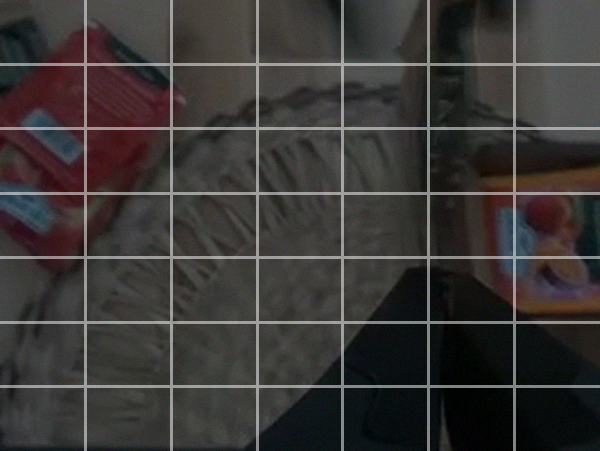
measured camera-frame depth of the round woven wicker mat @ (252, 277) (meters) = 0.370
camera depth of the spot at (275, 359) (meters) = 0.363
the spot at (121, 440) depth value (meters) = 0.345
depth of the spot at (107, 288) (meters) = 0.357
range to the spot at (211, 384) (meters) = 0.357
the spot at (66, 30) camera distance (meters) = 0.382
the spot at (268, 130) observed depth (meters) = 0.386
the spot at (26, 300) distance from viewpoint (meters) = 0.353
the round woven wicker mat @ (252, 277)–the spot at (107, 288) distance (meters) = 0.068
